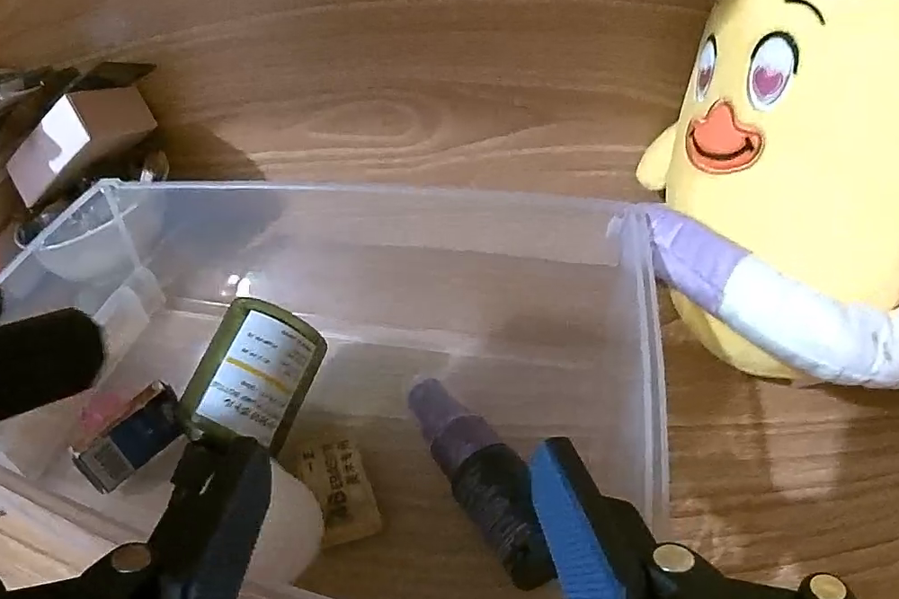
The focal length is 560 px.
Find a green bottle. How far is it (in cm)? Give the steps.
Pixel: (250, 383)
Edges: (223, 441), (284, 309)
Span in the image = sqrt((284 - 223)**2 + (441 - 309)**2) = 145 px
Physical span ~ 5.0 cm
Distance = focal length * physical span / span in the image = 560 * 5.0 / 145 = 19.3 cm
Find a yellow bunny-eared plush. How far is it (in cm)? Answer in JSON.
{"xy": [844, 177], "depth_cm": 12.9}
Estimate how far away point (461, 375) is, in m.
0.236
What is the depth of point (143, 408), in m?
0.201
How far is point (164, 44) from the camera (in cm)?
28.9
